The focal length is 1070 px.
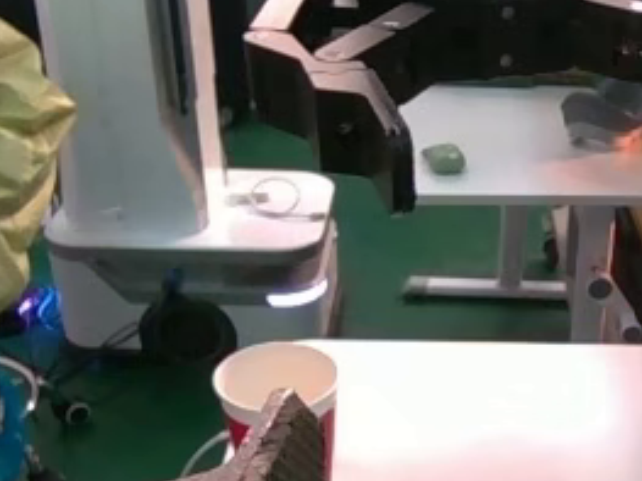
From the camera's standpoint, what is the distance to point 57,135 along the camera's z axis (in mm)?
2066

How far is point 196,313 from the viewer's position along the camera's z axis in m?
2.454

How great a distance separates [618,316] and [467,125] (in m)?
0.360

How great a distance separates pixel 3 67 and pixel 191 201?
0.551 metres

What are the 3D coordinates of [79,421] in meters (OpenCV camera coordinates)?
(-0.474, 0.373, 2.327)

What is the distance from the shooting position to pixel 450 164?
147.9cm

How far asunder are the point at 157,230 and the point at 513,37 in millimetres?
2147

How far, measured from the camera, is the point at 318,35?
33.6 cm

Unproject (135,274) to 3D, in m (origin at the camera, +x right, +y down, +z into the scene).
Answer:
(-0.379, 0.080, 2.460)

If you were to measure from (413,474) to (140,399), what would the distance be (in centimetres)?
162.7

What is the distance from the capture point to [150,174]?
94.64 inches

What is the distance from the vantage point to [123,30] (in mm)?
2270

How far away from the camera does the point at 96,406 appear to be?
237.5 cm

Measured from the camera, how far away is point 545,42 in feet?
1.131

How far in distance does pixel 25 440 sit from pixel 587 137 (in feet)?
3.660

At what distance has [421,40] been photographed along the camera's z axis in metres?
0.329

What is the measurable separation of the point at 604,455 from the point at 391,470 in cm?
17.0

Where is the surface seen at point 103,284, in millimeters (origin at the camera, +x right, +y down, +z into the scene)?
(-447, 102, 2486)
